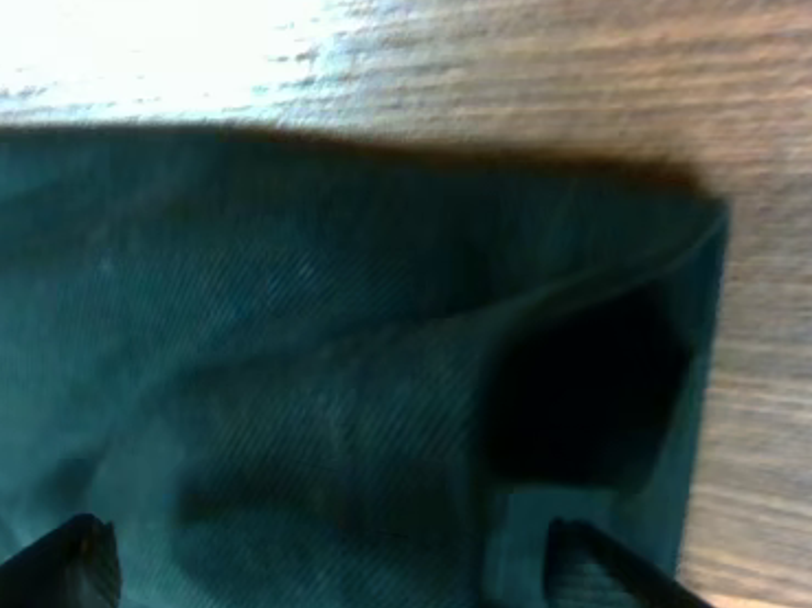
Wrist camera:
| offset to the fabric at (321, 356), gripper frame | left by 0.2 cm; up by 1.5 cm; forward by 2.6 cm |
